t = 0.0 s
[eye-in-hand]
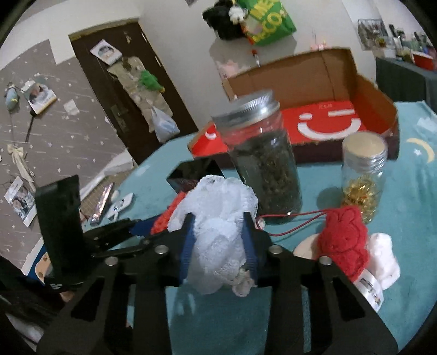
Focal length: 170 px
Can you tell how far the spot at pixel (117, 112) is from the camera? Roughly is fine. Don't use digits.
one hundred thirteen centimetres
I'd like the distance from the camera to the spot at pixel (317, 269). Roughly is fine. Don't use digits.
six centimetres
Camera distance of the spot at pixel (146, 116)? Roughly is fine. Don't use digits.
one hundred thirty-one centimetres
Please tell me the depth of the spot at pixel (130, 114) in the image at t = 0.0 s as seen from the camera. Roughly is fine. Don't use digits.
one hundred twenty-two centimetres
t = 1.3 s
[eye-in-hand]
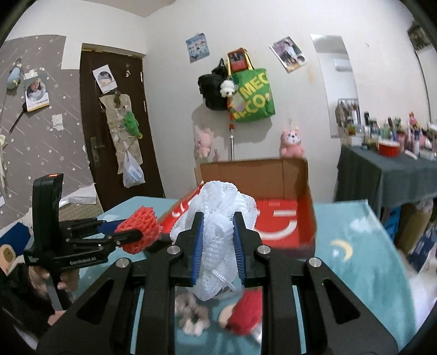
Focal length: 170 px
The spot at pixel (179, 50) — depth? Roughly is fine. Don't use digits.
one hundred thirty-one centimetres
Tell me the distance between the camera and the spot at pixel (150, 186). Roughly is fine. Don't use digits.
one hundred seventy-one centimetres
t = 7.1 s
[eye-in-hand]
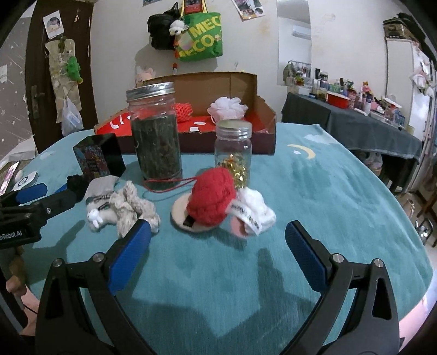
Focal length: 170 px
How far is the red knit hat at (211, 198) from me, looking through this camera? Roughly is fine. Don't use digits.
thirteen centimetres
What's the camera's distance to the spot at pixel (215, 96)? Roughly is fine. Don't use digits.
forty-six centimetres
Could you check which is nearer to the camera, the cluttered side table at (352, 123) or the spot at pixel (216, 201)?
the spot at pixel (216, 201)
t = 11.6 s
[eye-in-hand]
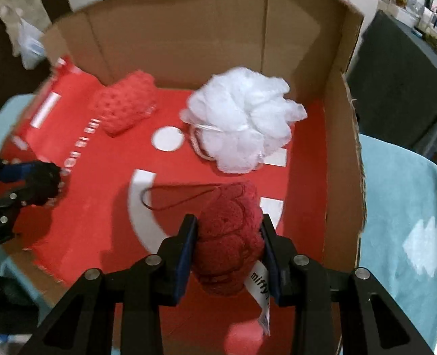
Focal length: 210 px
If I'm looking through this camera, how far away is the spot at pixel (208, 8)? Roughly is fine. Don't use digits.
fourteen centimetres
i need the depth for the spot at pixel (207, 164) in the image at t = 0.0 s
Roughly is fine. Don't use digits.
twenty-one centimetres
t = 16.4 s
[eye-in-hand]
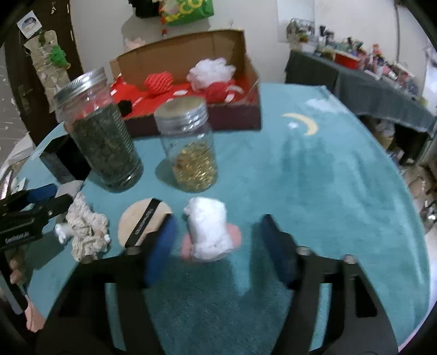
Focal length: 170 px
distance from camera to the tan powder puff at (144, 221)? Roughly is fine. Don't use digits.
twelve centimetres
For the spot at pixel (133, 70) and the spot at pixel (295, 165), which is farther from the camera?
the spot at pixel (133, 70)
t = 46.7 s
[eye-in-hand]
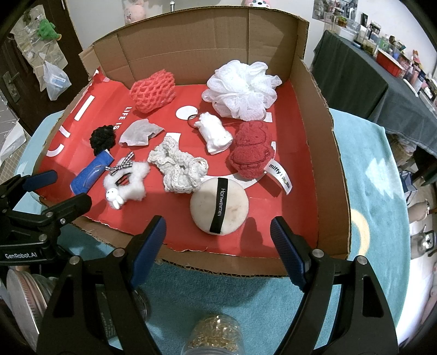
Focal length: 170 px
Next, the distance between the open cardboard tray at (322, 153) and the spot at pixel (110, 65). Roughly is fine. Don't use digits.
thirty-six centimetres
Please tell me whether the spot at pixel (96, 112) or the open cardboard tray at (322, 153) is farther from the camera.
the spot at pixel (96, 112)
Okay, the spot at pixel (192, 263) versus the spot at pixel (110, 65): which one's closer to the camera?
the spot at pixel (192, 263)
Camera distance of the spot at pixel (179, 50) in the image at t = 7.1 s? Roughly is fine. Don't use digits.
ninety-one centimetres
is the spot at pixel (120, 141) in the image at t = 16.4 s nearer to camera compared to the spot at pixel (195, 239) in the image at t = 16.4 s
no
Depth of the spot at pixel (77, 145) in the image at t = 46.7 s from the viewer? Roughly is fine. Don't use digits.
twenty centimetres
